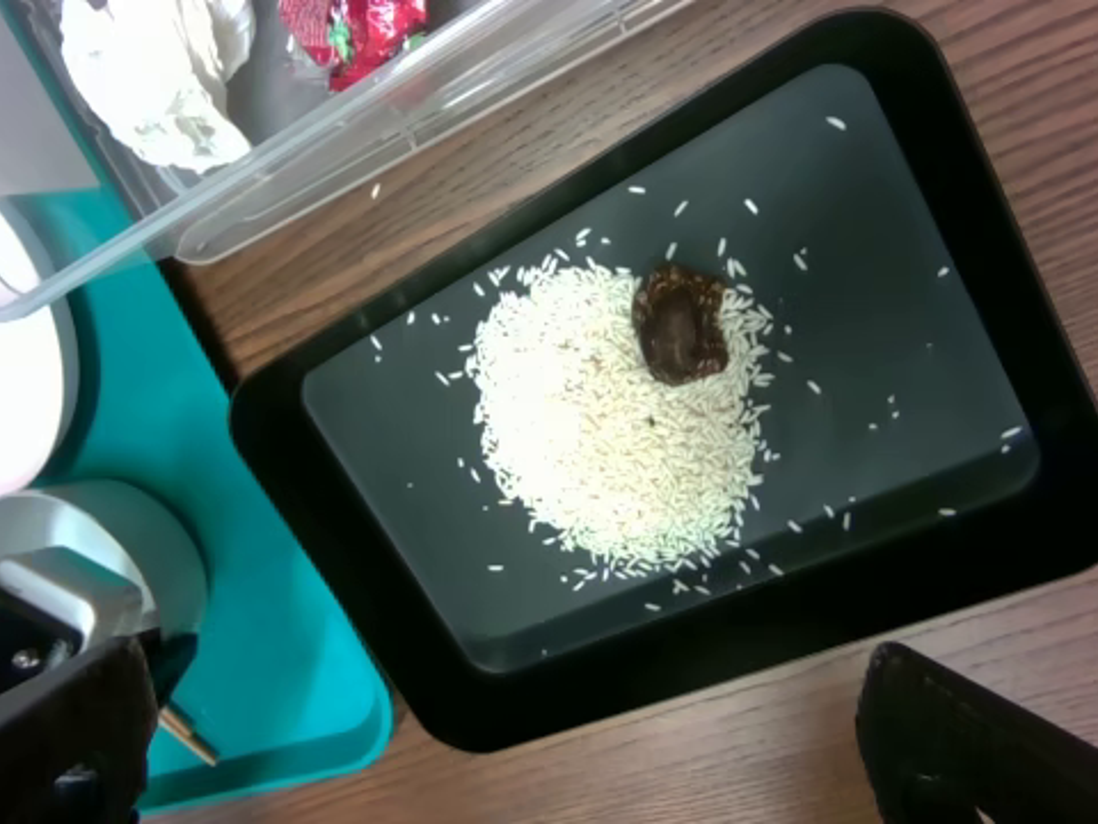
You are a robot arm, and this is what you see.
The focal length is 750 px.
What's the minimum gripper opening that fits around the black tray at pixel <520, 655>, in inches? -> 10.7 in
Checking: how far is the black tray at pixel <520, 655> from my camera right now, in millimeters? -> 341 mm
